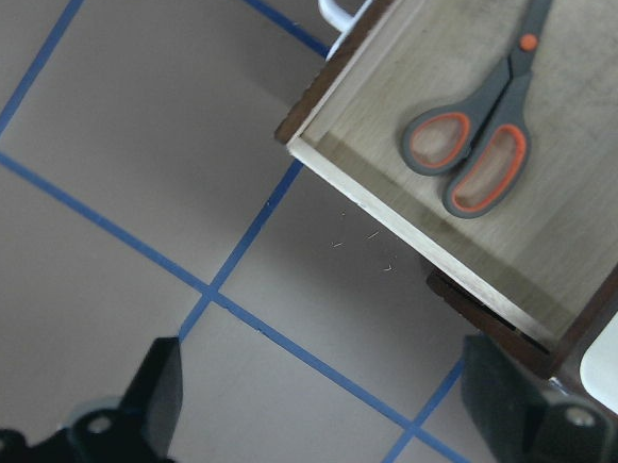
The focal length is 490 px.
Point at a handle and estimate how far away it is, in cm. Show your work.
Position in the image: (491, 170)
Edge pixels: (480, 137), (524, 164)
Span in pixels = √((524 - 480)² + (164 - 137)²) = 52 px
Physical span ≈ 3.6 cm
Distance = focal length · physical span / span in pixels = 490 · 3.6 / 52 = 33.9 cm
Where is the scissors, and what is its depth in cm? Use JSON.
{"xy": [482, 130], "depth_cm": 33.8}
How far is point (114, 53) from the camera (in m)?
0.437
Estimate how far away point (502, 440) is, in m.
0.122
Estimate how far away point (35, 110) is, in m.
0.440
